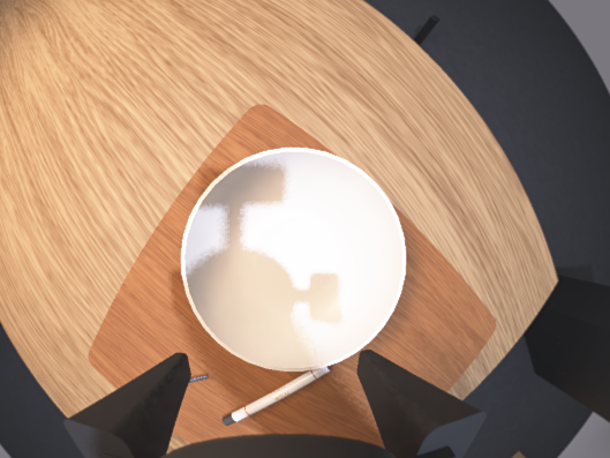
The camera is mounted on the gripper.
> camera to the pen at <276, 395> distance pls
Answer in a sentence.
The pen at <276, 395> is at a depth of 23.4 centimeters.
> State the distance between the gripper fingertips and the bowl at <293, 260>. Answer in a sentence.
Distance from the claw tips to the bowl at <293, 260> is estimated at 11.8 centimeters.
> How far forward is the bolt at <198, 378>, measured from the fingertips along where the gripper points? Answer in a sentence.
For the fingertips to be even with the bolt at <198, 378>, the arm must advance 10.3 centimeters.
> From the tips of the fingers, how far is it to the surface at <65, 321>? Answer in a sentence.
The separation between the fingertips and the surface at <65, 321> measures 28.7 centimeters.
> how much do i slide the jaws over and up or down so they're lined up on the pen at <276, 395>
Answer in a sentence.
The horizontal and vertical correction to target the pen at <276, 395> is 0.2 centimeters right and 10.3 centimeters down.
